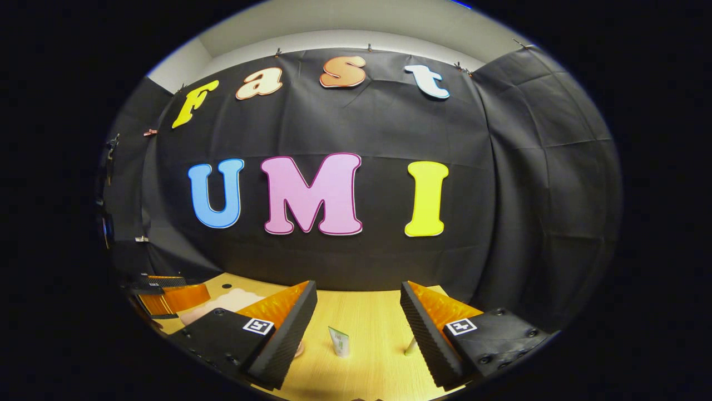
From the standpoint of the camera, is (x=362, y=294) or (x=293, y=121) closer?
(x=293, y=121)

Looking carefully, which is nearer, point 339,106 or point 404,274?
point 339,106

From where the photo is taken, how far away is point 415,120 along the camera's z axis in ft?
1.92

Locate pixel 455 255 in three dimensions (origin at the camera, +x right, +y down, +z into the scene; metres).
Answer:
(0.416, 0.236, 0.637)

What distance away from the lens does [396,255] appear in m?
0.63

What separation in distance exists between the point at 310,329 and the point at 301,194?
52.0cm

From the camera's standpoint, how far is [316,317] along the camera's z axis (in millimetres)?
503

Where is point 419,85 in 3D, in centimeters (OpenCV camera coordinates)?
(27.1, -59.1, 56.9)

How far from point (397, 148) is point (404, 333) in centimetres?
70.2

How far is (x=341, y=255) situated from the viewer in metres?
0.62

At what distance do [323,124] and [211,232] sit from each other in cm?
69.7

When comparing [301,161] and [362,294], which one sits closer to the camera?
[301,161]

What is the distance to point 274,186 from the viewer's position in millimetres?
569

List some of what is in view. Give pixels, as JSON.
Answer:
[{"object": "standing tube", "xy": [339, 341]}]

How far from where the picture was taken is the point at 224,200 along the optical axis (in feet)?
1.85

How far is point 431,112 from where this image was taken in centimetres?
58.4

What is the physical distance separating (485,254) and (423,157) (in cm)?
58.1

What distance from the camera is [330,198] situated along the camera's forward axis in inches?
23.06
